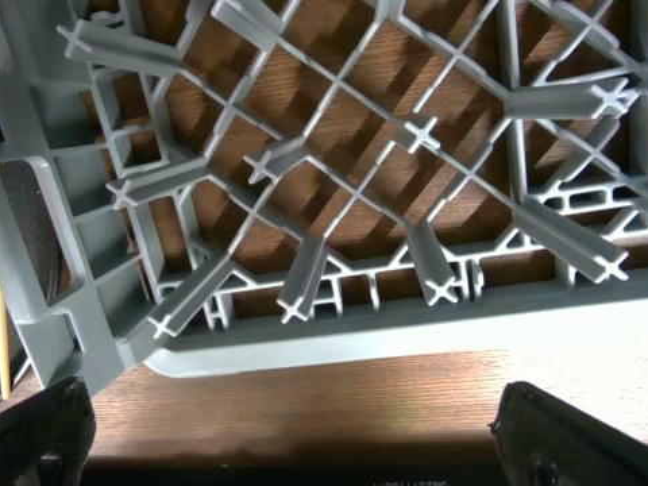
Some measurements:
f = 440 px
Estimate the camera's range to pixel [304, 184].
I'd say 0.242 m.
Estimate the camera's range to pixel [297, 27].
I'd say 0.217 m.
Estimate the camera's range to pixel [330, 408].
I'd say 0.291 m.
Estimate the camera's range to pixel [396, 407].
I'd say 0.284 m.
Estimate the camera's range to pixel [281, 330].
I'd say 0.252 m.
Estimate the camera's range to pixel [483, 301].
I'd say 0.238 m.
